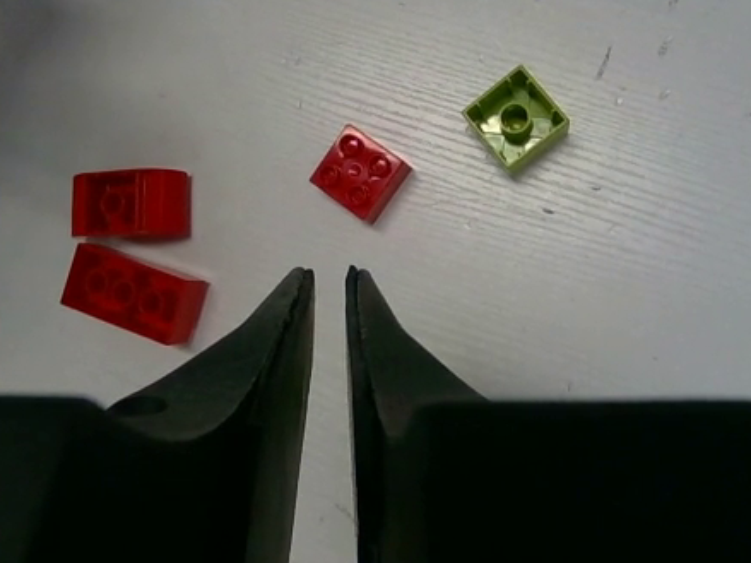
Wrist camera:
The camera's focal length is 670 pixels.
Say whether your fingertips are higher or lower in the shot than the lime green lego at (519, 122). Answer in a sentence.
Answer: In the shot, the fingertips appear lower than the lime green lego at (519, 122).
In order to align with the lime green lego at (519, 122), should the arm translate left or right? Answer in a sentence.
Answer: Aligning the TCP with the lime green lego at (519, 122) requires a shift to the right.
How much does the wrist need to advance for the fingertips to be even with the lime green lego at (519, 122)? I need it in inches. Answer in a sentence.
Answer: Moving straight along its axis, the tool tip reaches the level of the lime green lego at (519, 122) after 5.2 inches.
